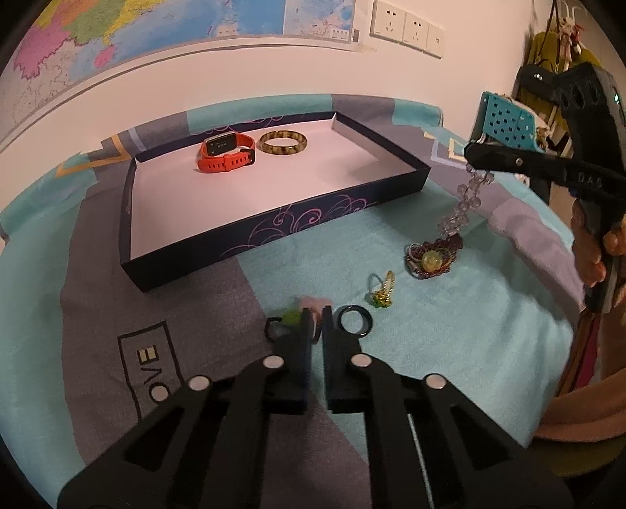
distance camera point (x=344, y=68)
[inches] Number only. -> 14.0
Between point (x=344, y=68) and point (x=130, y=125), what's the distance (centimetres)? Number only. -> 38.5
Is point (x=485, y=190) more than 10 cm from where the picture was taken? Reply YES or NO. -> YES
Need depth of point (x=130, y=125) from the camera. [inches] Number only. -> 9.5
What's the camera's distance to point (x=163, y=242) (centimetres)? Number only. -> 16.7
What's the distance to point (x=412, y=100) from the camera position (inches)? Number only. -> 18.8
